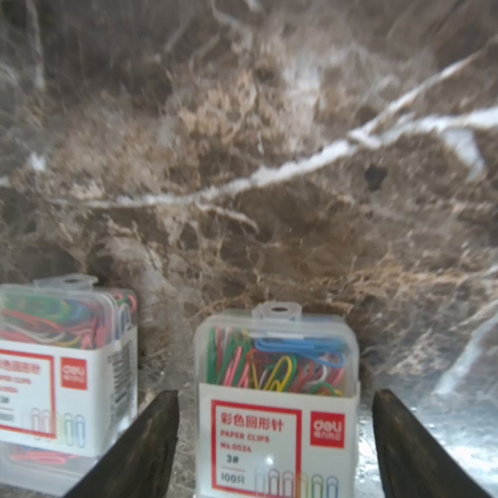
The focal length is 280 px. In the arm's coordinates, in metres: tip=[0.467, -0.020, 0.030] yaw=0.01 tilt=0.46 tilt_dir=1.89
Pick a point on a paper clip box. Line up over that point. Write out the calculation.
Paper clip box: at (278, 430)
Going straight down, the gripper lands at: (274, 406)
Offset right in the picture ≈ 0.003 m
Offset up in the picture ≈ -0.001 m
Picture right, in the arm's axes = (cos(yaw), sin(yaw)) = (cos(0.01), sin(0.01)) = (1.000, 0.010)
Picture up, in the arm's axes = (-sin(yaw), cos(yaw)) = (-0.010, 1.000)
Move = offset right × picture right + offset up × picture up = 0.003 × (1.000, 0.010) + (-0.001) × (-0.010, 1.000) = (0.003, -0.001) m
Goal = tip + move = (0.467, -0.020) + (0.003, -0.001) = (0.470, -0.021) m
Length of the move = √(0.003² + (-0.001)²) = 0.003 m
Already lined up (within 0.02 m)? 0.003 < 0.02, so yes
